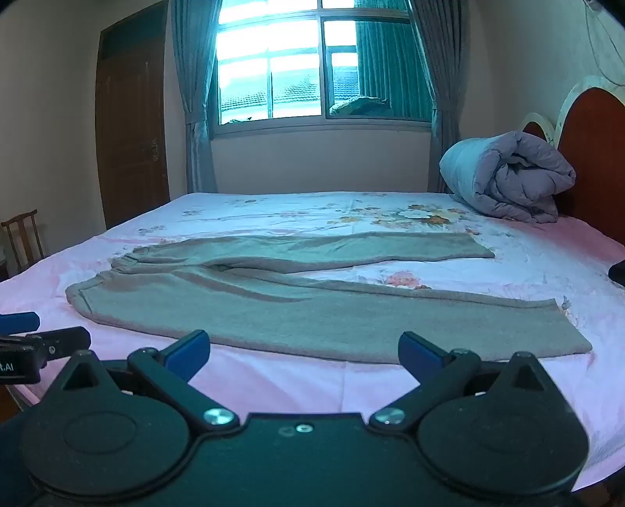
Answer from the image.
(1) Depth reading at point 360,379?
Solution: The depth is 27.7 centimeters.
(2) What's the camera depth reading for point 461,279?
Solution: Looks like 46.8 centimeters.
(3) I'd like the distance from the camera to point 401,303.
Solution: The depth is 40.7 centimeters.
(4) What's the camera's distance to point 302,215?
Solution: 95.0 centimeters or so.
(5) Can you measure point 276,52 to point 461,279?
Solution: They're about 211.6 centimeters apart.
